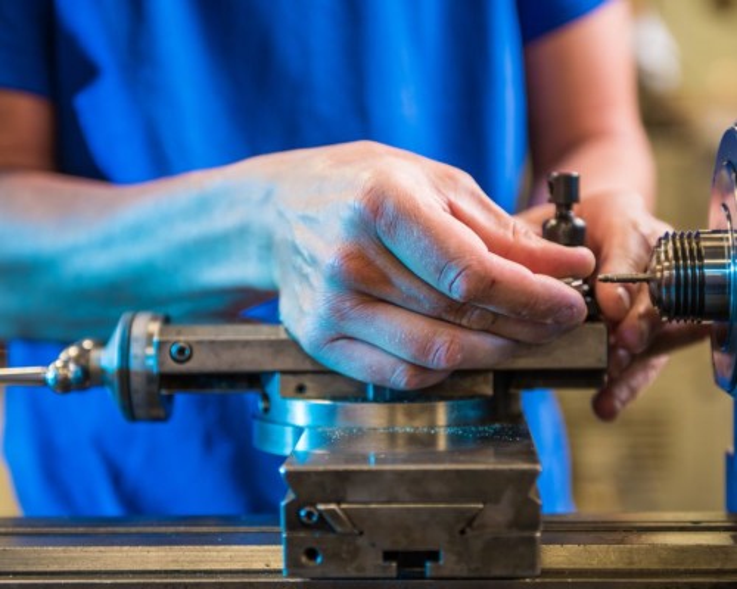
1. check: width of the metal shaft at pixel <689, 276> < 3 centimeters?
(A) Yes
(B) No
(B) No
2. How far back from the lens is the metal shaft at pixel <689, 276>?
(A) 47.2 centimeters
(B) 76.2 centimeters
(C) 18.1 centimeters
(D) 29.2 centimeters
(B) 76.2 centimeters
